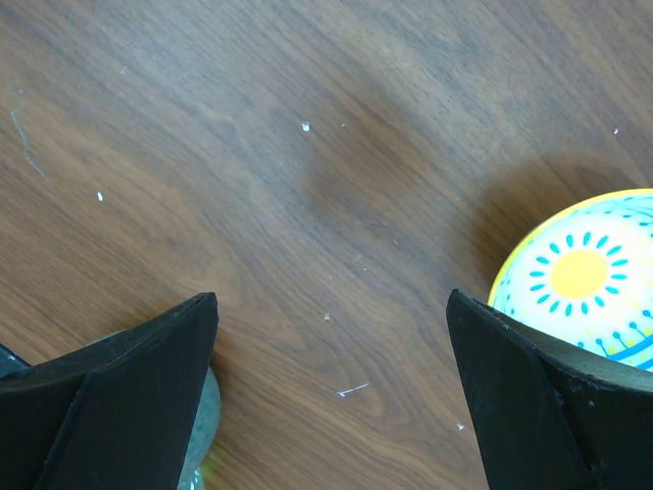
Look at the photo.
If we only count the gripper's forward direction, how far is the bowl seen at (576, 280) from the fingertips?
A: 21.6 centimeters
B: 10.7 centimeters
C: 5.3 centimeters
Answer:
C
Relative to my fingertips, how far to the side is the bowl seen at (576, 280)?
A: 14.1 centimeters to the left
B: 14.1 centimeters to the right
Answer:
B
